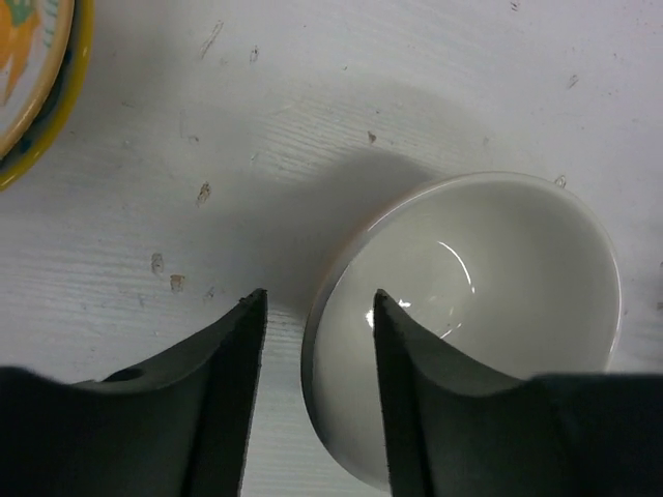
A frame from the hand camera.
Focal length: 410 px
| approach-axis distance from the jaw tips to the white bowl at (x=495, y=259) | 30mm |
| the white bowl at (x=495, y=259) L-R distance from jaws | right: 75mm |
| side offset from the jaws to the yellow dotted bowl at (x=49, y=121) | left: 58mm |
